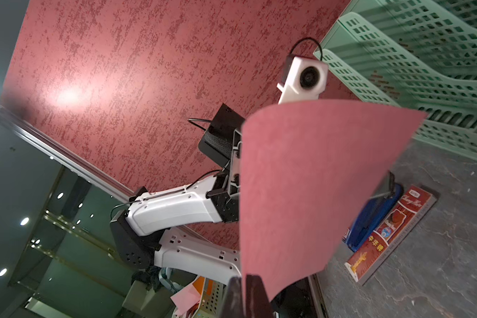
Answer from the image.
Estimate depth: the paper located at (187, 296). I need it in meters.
around 0.822m
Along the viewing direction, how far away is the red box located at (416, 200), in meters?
around 0.419m
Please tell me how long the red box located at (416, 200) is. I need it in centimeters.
around 19.3cm
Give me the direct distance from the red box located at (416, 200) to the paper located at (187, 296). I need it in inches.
around 29.4in
